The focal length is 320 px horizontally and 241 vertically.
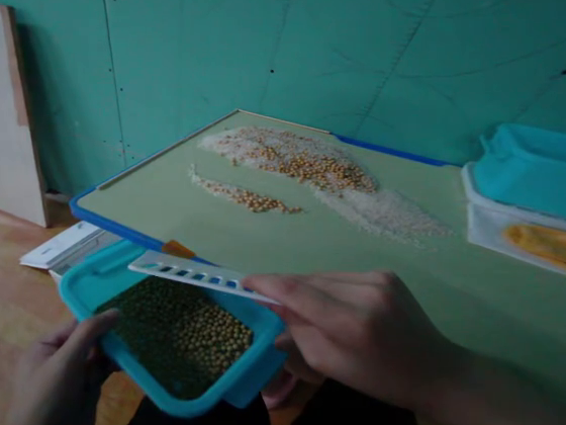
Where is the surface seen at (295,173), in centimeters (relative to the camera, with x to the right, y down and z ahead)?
(1.6, -7.9, 47.6)

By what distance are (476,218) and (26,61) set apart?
44.83 inches

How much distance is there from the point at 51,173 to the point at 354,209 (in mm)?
1320

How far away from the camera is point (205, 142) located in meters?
0.496

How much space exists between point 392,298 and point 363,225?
0.219 meters

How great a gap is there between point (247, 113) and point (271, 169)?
0.250 metres

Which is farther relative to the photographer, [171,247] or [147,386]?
[171,247]

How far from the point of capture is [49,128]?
93.9cm

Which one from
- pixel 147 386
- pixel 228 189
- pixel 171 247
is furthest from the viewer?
pixel 228 189

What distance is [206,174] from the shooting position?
1.426ft

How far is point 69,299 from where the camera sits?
0.278 meters

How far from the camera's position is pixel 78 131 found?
89.1 centimetres

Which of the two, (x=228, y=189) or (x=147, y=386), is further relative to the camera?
(x=228, y=189)

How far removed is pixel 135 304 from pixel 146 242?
0.375ft

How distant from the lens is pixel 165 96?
0.672m

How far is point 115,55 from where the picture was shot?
613mm

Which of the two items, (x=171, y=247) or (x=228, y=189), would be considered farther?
(x=228, y=189)

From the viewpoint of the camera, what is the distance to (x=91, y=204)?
1.129 feet

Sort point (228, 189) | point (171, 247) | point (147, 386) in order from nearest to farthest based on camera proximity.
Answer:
point (147, 386)
point (171, 247)
point (228, 189)

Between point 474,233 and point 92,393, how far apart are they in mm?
456

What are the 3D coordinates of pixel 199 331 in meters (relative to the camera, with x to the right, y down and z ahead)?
(-0.096, 0.170, 0.372)

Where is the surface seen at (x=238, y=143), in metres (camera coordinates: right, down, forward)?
(-0.073, -0.149, 0.492)

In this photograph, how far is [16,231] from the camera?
3.567ft
